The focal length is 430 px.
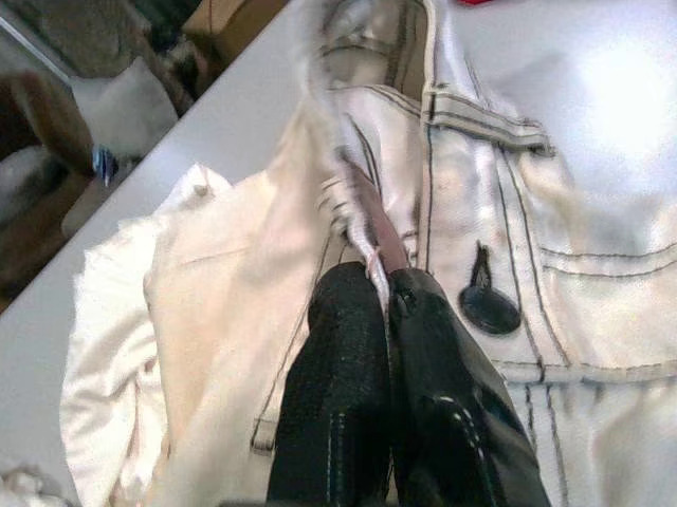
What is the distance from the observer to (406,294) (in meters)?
0.076

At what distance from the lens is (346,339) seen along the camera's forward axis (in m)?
0.067

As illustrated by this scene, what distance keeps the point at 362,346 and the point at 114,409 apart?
0.245 metres

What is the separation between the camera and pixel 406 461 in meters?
0.063

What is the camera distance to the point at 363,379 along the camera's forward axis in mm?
62

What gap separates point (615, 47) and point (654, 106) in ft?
0.210

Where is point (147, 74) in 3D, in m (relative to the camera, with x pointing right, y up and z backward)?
(-0.440, 0.411, -0.969)

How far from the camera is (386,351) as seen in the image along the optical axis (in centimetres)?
6.9

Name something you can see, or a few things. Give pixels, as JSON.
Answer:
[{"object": "cream garment", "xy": [476, 275]}]

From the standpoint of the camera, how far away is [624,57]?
0.247 m

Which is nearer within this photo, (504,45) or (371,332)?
(371,332)

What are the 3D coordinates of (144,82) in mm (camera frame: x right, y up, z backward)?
(-449, 393, -974)

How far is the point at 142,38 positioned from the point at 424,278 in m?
1.137

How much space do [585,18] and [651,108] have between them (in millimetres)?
106

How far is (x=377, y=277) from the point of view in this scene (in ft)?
0.270

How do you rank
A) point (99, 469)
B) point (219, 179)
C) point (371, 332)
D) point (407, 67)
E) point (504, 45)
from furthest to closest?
point (219, 179)
point (504, 45)
point (99, 469)
point (407, 67)
point (371, 332)

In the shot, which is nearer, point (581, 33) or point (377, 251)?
point (377, 251)

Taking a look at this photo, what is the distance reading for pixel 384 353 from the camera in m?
0.068
